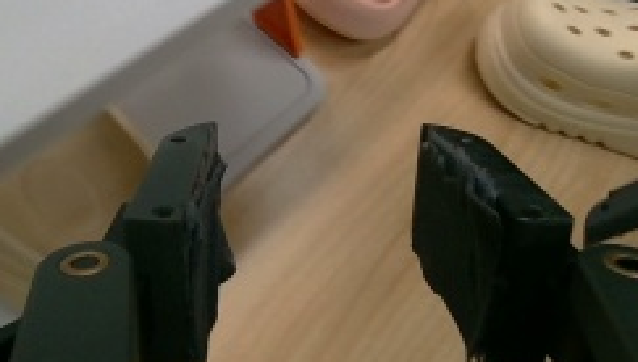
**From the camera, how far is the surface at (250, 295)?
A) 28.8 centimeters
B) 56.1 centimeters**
A

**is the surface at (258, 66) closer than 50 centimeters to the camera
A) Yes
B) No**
A

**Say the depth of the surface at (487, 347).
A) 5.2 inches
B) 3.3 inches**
B

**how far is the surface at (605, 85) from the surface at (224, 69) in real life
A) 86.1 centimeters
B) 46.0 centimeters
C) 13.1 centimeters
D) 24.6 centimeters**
D

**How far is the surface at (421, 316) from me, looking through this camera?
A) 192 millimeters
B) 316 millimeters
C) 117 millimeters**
B

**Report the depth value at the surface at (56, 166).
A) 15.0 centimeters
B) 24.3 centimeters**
B

